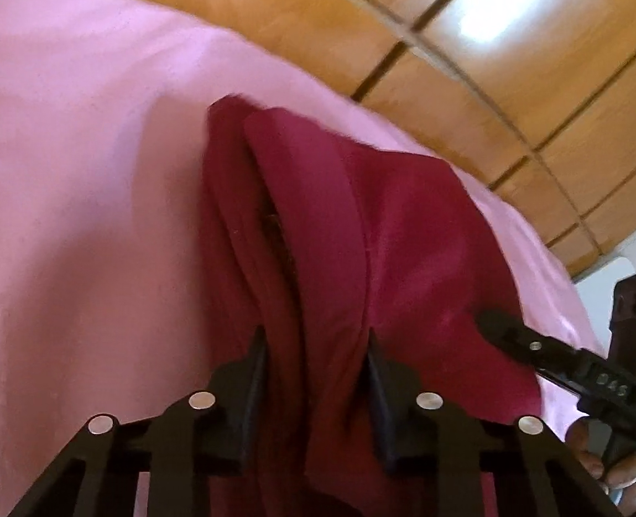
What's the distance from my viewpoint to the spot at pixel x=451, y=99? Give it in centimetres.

Estimated at 51.4cm.

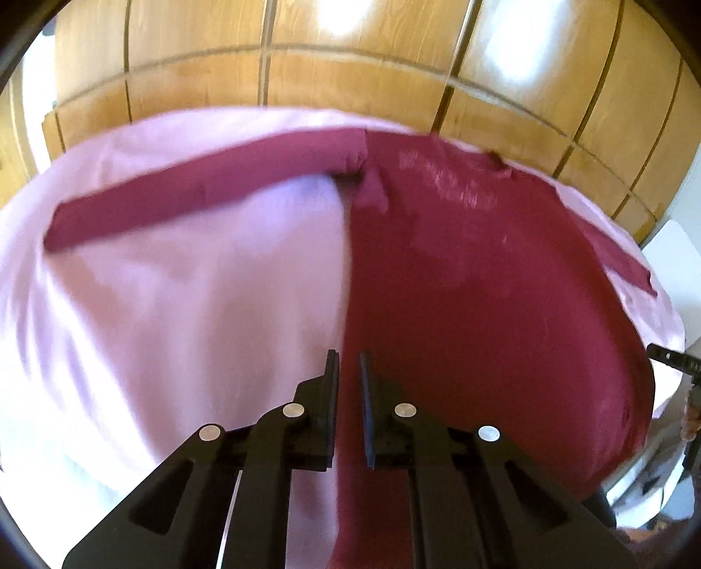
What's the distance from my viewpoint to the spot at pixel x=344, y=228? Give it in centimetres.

Estimated at 23.3cm.

